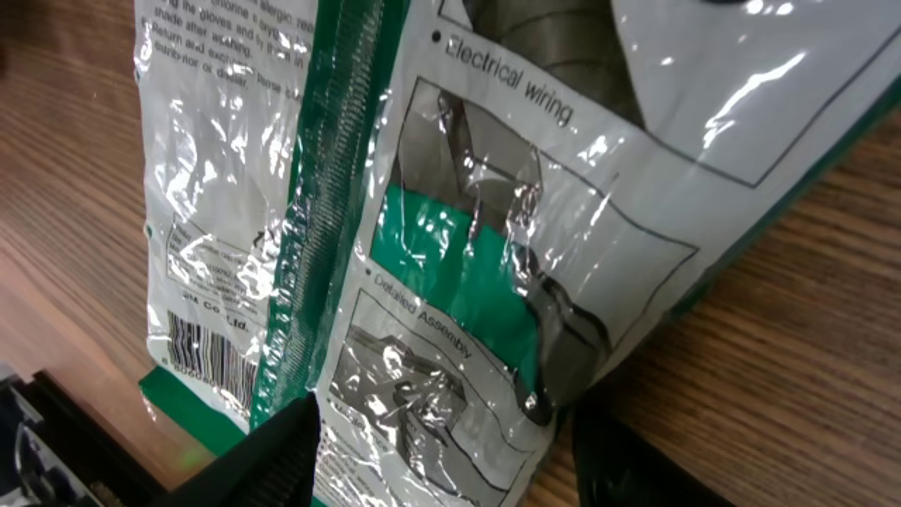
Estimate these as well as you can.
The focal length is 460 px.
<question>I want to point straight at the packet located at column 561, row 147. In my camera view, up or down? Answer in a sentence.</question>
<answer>Move the hand up.</answer>
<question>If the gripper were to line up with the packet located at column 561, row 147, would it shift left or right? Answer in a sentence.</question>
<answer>I'd say right.</answer>
